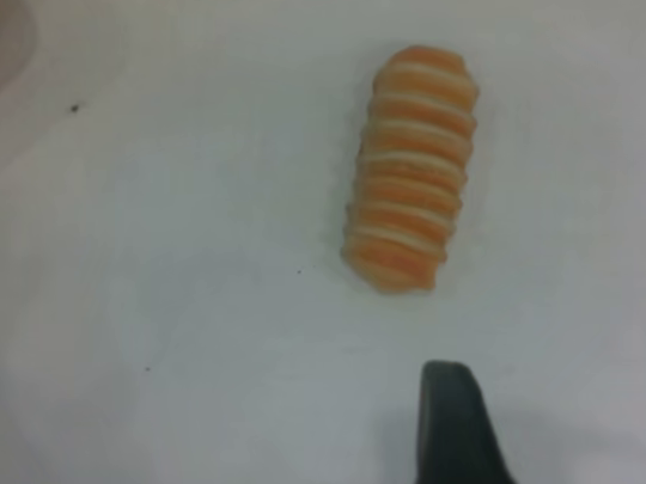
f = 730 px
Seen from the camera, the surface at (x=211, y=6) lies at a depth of 0.471 metres.
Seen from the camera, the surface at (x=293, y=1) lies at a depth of 0.471 metres.
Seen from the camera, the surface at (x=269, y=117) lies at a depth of 0.452 metres.
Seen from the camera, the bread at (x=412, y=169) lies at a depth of 0.398 metres.
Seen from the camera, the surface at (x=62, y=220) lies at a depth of 0.437 metres.
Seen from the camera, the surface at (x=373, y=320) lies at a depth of 0.420 metres.
